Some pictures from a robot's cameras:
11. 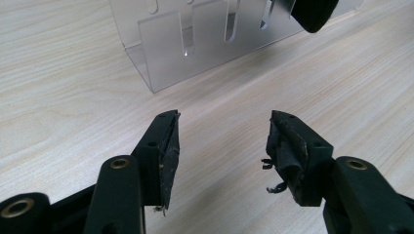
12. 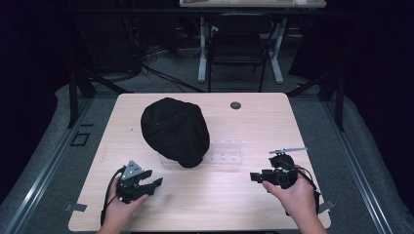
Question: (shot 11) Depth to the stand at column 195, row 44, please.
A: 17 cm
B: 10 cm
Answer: A

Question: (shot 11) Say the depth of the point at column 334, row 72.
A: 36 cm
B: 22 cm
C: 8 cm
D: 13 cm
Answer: B

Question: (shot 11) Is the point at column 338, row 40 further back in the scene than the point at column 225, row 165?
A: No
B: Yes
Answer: B

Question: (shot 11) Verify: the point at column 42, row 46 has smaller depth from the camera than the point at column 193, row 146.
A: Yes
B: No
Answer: B

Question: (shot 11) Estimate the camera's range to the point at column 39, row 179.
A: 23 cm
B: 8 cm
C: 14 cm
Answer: C

